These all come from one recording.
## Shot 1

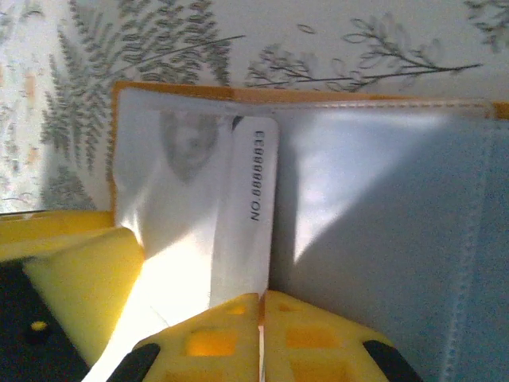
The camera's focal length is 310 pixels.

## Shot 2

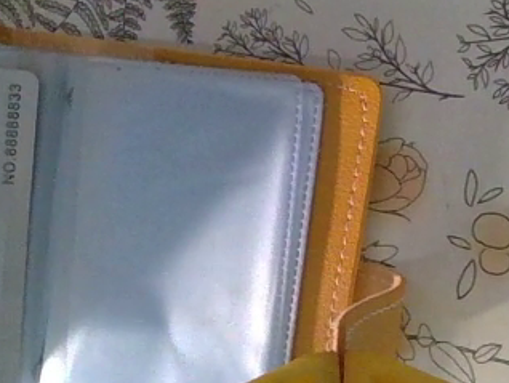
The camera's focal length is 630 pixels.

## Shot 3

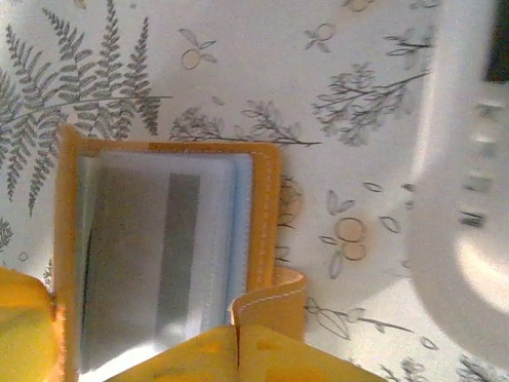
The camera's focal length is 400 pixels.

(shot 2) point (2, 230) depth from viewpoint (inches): 6.0
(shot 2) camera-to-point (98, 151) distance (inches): 6.0
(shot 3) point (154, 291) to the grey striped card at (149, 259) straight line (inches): 0.4
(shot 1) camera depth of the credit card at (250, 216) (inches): 3.6
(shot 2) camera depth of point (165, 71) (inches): 5.7
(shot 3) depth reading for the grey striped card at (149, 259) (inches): 5.5
